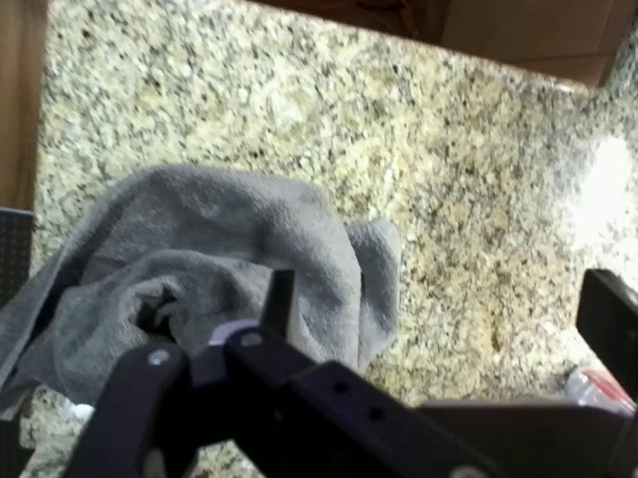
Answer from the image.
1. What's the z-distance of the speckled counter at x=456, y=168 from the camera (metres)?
0.546
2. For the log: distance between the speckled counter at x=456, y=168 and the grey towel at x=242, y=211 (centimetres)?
23.0
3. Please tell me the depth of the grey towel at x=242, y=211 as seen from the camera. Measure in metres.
0.488
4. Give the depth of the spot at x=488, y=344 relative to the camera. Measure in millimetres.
612
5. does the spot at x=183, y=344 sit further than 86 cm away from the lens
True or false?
false
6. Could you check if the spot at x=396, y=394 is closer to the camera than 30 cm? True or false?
false
